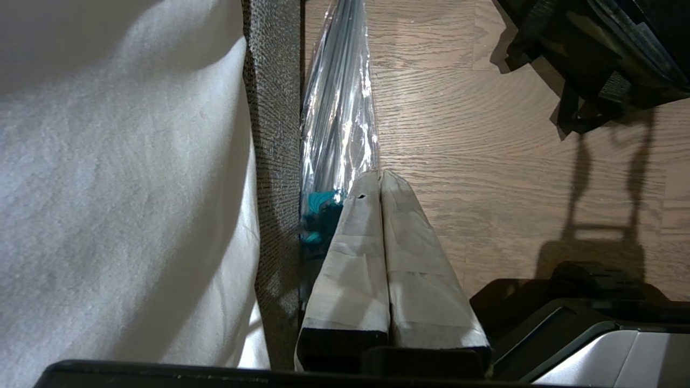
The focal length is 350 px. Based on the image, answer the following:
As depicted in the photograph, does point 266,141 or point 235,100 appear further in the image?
point 266,141

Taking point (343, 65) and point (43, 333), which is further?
point (343, 65)

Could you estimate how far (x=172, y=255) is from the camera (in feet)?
0.425

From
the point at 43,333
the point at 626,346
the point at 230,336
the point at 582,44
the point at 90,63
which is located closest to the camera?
the point at 43,333

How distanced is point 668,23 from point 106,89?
1.625 ft

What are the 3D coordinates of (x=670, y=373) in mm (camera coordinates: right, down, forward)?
(294, 155, 314)

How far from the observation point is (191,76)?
0.159 meters

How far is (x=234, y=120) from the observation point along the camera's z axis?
202 millimetres

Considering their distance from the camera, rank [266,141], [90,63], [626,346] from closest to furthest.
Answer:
[90,63] → [266,141] → [626,346]

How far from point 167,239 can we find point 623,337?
0.380 metres

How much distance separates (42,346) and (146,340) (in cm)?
4.4

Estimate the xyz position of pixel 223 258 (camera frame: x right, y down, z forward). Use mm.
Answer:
(-66, 31, 191)

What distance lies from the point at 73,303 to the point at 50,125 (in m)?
0.045

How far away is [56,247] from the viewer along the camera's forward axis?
3.32 inches

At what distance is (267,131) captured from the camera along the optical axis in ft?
0.915

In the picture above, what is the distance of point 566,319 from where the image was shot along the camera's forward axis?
350 mm

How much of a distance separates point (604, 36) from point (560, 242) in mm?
310

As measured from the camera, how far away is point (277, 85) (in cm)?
30.8

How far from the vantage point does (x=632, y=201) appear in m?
0.550

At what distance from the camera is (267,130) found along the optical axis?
0.915 ft

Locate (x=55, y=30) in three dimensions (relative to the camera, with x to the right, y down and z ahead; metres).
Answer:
(-0.074, -0.044, 0.089)

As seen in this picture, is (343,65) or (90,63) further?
(343,65)

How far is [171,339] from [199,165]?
0.073m
